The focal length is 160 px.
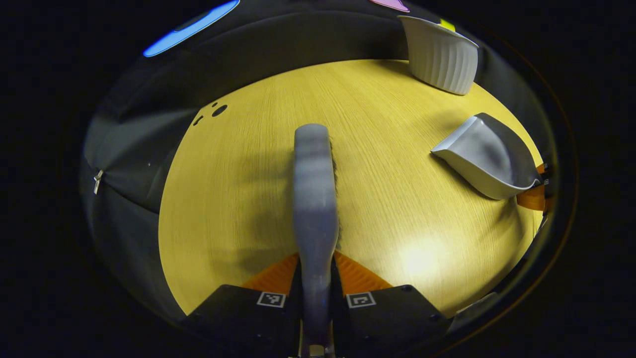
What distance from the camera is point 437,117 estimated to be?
19.5 cm

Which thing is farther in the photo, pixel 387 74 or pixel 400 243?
pixel 387 74

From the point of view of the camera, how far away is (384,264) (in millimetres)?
129

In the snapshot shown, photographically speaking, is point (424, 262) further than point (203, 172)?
No

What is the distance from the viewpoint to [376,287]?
73 mm

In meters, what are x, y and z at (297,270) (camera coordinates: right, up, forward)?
(-0.014, -0.073, 0.100)

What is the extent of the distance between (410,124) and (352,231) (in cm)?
19.6

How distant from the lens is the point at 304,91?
0.922 ft

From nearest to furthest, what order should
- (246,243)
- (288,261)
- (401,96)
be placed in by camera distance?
(288,261)
(246,243)
(401,96)

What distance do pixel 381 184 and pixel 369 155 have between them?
4.4 cm

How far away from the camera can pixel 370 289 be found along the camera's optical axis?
0.234 feet

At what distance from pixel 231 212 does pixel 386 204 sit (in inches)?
7.56

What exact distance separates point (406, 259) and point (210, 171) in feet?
1.046

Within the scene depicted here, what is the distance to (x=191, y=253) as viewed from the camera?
170 mm

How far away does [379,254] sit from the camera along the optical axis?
13.5cm

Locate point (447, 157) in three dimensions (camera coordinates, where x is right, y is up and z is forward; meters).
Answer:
(0.168, 0.037, 0.151)

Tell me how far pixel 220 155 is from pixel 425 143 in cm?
33.2

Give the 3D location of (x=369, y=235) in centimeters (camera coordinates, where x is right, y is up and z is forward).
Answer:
(5.3, -6.0, 14.6)

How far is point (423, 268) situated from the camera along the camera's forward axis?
4.52 inches

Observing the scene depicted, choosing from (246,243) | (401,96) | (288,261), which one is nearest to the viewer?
(288,261)

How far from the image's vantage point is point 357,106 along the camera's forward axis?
230 millimetres

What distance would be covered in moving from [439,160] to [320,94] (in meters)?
0.242

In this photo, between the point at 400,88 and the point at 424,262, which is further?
the point at 400,88
